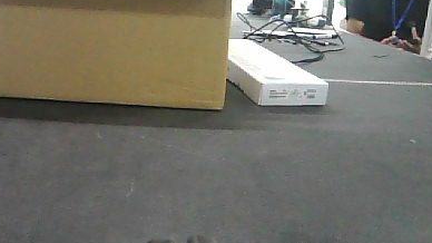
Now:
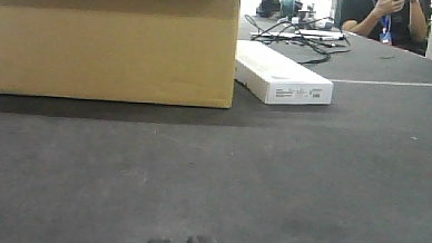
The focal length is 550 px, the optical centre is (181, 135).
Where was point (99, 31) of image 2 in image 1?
[85, 31]
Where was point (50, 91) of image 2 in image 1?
[34, 94]
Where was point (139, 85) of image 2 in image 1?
[127, 86]
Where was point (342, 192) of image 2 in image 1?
[341, 201]
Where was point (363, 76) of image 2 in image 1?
[358, 75]
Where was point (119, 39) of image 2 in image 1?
[106, 39]
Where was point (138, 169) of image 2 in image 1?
[125, 178]
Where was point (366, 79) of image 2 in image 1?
[361, 79]
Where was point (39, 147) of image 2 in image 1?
[20, 154]
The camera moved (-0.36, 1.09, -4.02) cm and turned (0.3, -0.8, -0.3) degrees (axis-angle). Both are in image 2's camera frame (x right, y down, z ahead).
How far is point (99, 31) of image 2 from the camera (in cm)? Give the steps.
Same point in image 1: (85, 31)
Lens distortion: small
With the camera's turn undone = (85, 31) rotated by (-0.3, 0.8, 0.3) degrees = (94, 34)
Disparity in x = 94 - 99 = -5 px, too small to triangulate
Depth by eye ≈ 98.2 cm
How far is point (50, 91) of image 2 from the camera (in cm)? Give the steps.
Same point in image 1: (34, 94)
Lens distortion: small
With the camera's turn undone = (34, 94) rotated by (-0.3, 0.8, 0.3) degrees = (42, 96)
Disparity in x = 42 - 50 = -8 px, too small to triangulate
Depth by eye ≈ 102.9 cm
